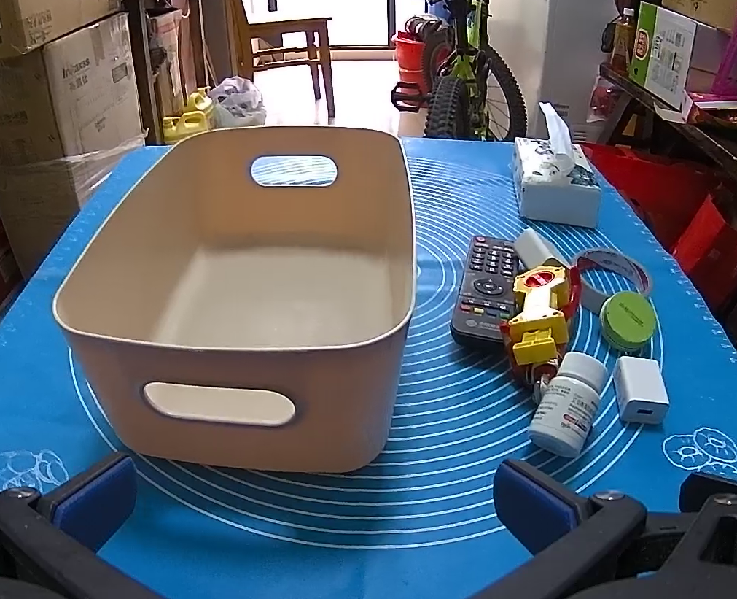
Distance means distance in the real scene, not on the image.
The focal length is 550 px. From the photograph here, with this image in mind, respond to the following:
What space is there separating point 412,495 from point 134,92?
1.329m

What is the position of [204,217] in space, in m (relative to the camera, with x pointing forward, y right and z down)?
(0.507, -0.157, -0.080)

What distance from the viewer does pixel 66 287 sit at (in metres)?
0.281

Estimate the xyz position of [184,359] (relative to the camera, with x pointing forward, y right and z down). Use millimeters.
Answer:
(249, -87, 28)

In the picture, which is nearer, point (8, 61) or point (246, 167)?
point (246, 167)

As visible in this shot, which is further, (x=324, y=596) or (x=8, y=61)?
(x=8, y=61)

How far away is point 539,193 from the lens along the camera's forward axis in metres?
0.574

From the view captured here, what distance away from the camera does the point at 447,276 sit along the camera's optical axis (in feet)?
1.643

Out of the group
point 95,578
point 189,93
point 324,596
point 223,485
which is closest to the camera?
point 95,578

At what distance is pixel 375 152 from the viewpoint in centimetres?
48.2

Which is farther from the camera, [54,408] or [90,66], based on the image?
[90,66]

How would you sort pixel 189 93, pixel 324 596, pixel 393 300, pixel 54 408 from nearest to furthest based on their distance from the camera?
1. pixel 324 596
2. pixel 54 408
3. pixel 393 300
4. pixel 189 93

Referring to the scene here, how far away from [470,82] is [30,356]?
1.020 meters

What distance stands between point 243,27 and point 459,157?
5.418 ft

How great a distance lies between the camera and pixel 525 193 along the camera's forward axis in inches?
22.70

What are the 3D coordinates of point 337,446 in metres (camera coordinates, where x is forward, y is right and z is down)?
(0.298, -0.017, 0.082)

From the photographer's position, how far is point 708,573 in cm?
6.0

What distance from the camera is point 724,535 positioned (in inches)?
2.98

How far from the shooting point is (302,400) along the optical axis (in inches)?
10.55

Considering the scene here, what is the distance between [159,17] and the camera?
1.492 meters

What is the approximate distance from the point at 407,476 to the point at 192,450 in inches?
5.26

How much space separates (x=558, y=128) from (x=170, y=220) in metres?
0.422

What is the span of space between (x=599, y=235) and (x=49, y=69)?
1.009 m
